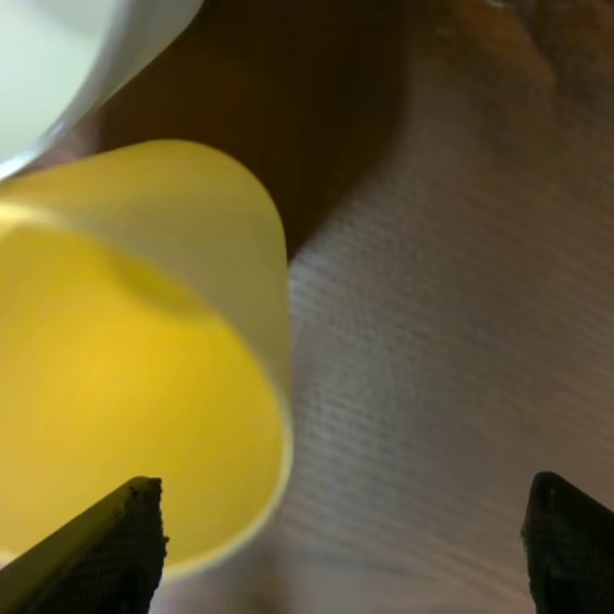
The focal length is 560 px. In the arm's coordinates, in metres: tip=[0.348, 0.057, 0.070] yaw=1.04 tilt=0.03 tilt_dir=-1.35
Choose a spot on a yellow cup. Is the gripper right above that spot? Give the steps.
Yellow cup: pixel (41, 348)
Where the gripper would land: (336, 291)
Offset right in the picture ≈ -0.070 m
Offset up in the picture ≈ 0.004 m
Picture right, in the arm's axes = (cos(yaw), sin(yaw)) = (cos(1.04), sin(1.04)) = (0.506, 0.862)
Picture up, in the arm's axes = (-sin(yaw), cos(yaw)) = (-0.862, 0.506)
Move = offset right × picture right + offset up × picture up = -0.070 × (0.506, 0.862) + 0.004 × (-0.862, 0.506) = (-0.039, -0.058) m
Target = tip + move = (0.348, 0.057) + (-0.039, -0.058) = (0.309, -0.001) m
Length of the move = √((-0.039)² + (-0.058)²) = 0.070 m
Lined up (within 0.02 m)? 0.070 ≥ 0.02, so no
